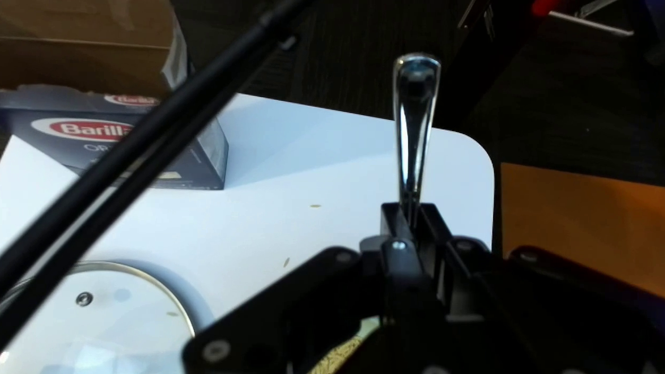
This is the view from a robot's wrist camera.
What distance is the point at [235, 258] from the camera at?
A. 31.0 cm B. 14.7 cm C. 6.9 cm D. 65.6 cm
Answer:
A
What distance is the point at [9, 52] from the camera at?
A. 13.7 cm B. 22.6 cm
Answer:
B
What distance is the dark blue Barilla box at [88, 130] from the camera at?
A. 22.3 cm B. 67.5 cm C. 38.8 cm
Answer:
A
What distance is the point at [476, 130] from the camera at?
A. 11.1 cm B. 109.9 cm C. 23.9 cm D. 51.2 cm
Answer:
B
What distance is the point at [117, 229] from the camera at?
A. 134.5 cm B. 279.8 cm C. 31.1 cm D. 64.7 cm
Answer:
C
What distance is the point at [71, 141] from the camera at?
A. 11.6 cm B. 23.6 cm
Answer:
B
